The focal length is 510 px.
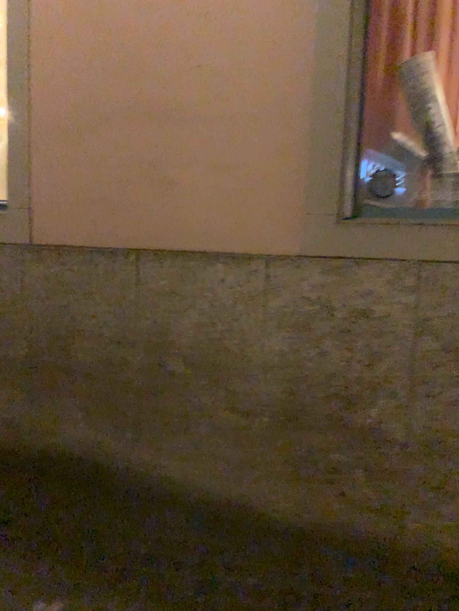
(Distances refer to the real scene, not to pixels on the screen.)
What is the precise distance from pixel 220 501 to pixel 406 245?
140 centimetres

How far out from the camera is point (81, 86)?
7.88 ft

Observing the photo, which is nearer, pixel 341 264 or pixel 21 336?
pixel 341 264

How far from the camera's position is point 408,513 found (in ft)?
6.93

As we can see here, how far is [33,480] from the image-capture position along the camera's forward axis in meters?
2.49

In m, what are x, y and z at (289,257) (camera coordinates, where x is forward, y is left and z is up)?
(2.20, -0.26, 0.18)

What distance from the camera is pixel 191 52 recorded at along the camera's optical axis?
2242 mm

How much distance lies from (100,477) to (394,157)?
2.04 m

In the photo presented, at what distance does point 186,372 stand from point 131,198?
85 centimetres

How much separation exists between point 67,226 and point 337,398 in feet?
4.95

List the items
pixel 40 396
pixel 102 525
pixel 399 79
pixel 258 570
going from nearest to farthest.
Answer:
1. pixel 258 570
2. pixel 102 525
3. pixel 399 79
4. pixel 40 396

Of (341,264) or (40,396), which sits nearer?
(341,264)

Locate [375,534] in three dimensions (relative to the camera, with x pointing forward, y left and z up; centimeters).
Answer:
(215, -62, -100)

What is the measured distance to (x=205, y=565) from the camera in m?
2.02

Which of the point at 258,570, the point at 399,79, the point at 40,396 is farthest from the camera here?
the point at 40,396

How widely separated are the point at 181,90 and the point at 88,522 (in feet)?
6.39

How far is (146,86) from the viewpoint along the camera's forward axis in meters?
2.31

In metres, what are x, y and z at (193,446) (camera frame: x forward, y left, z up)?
(2.36, 0.16, -0.68)

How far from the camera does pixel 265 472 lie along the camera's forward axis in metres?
2.28

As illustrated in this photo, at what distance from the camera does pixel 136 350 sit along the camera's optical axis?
2.40 meters

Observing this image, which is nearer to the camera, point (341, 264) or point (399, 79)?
point (341, 264)

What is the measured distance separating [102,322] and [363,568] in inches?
61.6

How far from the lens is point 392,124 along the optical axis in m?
2.24
